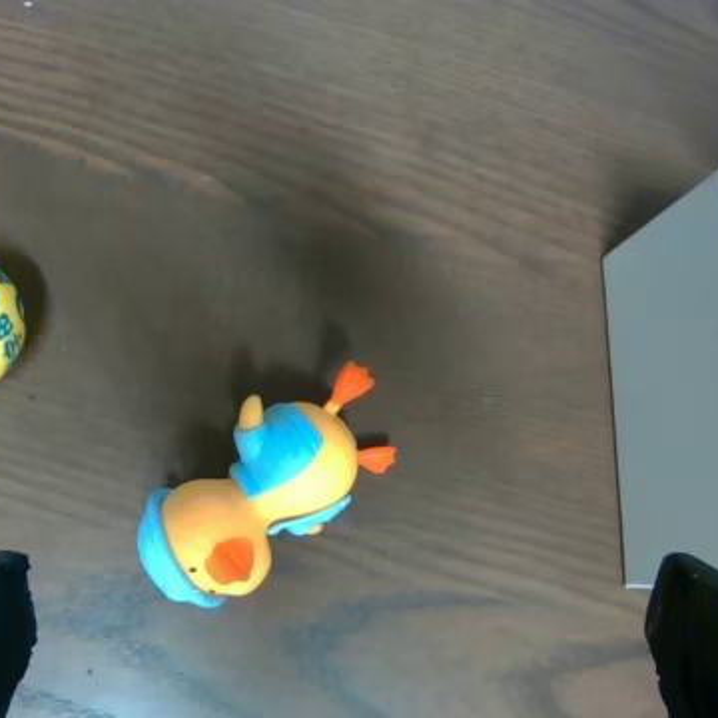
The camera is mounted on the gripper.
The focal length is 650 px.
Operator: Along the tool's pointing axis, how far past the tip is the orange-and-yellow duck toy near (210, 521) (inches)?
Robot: 5.2 in
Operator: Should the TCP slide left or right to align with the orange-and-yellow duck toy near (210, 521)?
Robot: left
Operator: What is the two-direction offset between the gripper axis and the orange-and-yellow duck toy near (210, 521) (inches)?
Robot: left 1.9 in, then down 3.9 in
